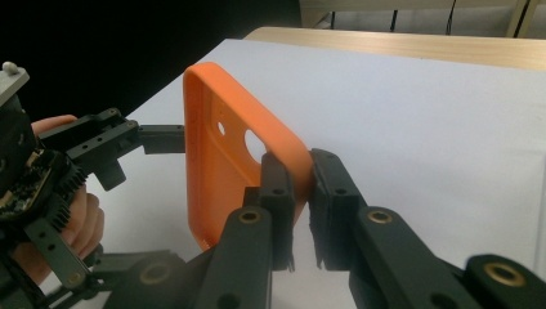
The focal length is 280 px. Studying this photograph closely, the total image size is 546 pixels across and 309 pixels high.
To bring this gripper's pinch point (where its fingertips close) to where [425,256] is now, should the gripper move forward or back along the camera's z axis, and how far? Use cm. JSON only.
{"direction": "back", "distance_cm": 5.8}

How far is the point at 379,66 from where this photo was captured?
0.386m

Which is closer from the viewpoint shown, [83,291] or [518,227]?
[83,291]

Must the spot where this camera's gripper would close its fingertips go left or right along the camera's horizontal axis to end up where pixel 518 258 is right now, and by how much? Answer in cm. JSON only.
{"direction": "right", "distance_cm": 16.3}

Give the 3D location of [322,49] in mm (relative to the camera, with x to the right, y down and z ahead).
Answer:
(82, -171, 458)

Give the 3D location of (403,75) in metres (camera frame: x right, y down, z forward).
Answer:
(0.169, -0.102, 0.360)

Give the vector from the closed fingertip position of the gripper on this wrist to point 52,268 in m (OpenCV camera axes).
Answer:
(-0.116, 0.049, 0.023)

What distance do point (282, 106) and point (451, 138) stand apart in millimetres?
203

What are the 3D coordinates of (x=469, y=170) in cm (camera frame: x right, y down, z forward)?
(17.5, 1.5, 24.8)

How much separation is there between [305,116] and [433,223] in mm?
191

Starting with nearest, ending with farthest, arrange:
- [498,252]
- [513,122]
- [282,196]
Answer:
[282,196] → [498,252] → [513,122]

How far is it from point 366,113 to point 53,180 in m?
0.300

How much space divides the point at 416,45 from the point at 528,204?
29.9 centimetres

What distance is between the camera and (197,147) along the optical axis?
181 mm

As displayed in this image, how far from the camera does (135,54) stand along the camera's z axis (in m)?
1.000

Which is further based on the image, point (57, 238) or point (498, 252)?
point (498, 252)

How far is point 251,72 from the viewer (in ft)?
1.548

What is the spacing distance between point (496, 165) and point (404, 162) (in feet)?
0.241

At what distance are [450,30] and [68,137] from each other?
5.793 ft

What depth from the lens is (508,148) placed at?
252 mm

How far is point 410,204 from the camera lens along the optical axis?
9.53 inches

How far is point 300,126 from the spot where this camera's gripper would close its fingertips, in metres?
0.240

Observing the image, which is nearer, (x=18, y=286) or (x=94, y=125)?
(x=18, y=286)

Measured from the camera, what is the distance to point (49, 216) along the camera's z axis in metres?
0.155

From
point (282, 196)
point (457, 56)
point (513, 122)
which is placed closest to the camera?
point (282, 196)

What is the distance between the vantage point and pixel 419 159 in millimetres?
270

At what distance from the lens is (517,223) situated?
0.209 m
